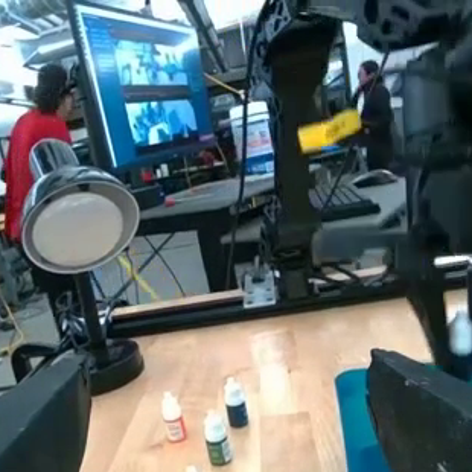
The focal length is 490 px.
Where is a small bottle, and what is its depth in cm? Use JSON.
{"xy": [216, 439], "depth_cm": 42.5}
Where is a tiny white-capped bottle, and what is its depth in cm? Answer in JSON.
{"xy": [172, 417], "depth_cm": 49.0}
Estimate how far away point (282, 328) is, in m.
0.712
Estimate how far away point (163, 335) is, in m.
0.779
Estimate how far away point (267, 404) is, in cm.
51.7
